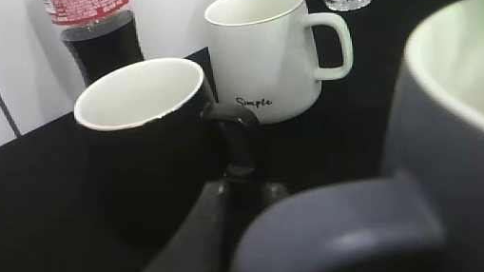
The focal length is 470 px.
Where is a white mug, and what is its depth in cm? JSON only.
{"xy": [262, 48], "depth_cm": 34.4}
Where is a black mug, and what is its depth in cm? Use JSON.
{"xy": [161, 131], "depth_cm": 25.8}
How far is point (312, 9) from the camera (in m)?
0.554
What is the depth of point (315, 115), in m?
0.359
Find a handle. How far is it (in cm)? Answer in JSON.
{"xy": [327, 19], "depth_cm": 34.6}
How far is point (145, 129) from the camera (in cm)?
25.5
